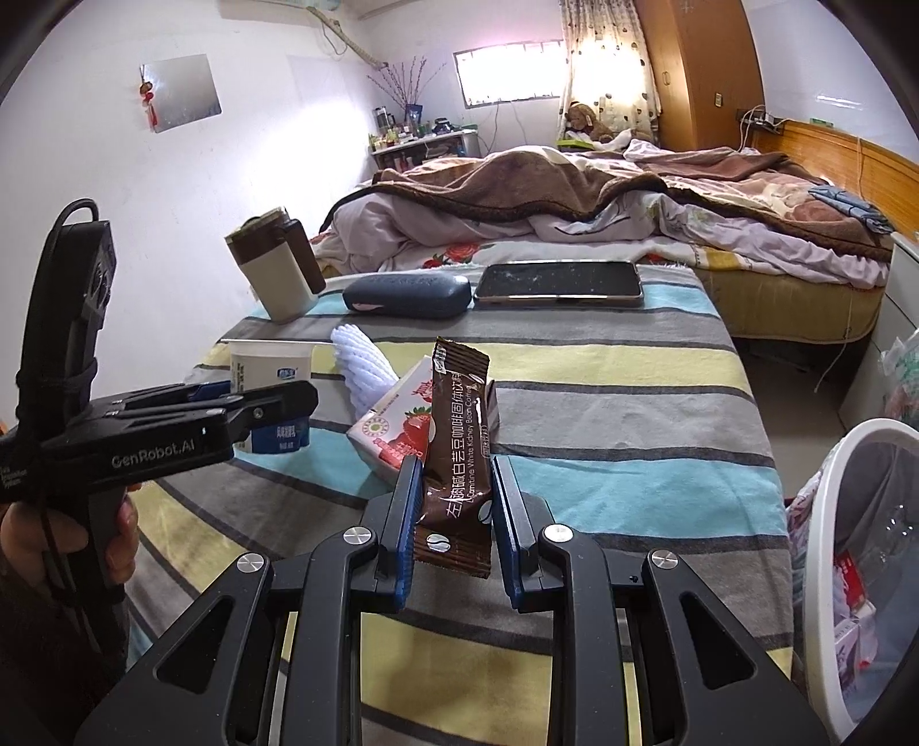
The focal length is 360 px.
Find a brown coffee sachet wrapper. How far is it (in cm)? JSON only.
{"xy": [454, 524], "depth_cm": 9.7}
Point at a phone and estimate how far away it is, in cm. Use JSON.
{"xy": [579, 280], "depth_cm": 30.5}
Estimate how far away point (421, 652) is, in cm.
11.7
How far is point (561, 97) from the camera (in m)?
1.844
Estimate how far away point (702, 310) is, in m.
0.247
